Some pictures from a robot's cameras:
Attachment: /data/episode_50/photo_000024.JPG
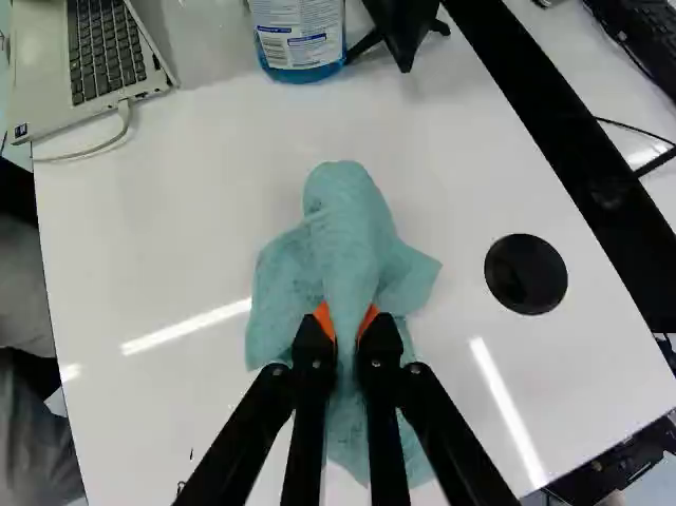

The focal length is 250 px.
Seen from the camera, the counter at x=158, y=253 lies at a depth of 276 millimetres.
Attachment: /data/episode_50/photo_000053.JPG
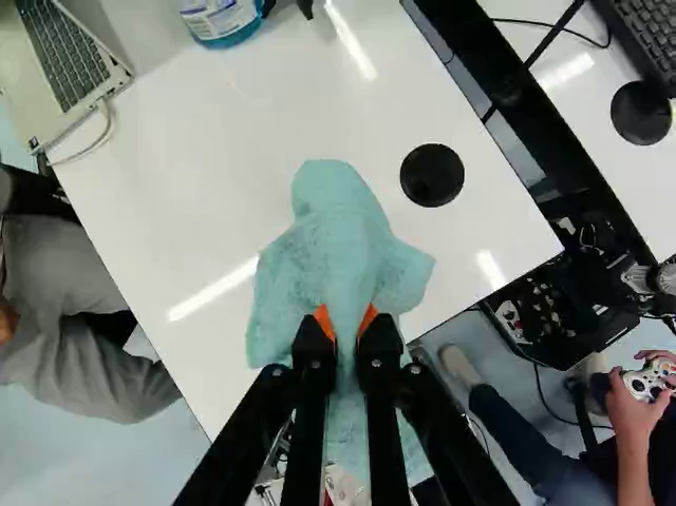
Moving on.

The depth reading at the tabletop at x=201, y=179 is 377 millimetres.
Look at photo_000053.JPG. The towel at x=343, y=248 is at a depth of 153 millimetres.
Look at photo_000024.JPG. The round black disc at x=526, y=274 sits 268 millimetres from the camera.
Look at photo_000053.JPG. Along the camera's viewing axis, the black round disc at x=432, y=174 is 350 millimetres out.
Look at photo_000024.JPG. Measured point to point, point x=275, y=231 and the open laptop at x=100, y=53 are 355 millimetres apart.
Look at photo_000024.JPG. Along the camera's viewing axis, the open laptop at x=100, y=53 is 321 millimetres out.
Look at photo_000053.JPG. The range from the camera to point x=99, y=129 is 388 millimetres.
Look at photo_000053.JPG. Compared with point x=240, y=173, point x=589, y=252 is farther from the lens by 446 millimetres.
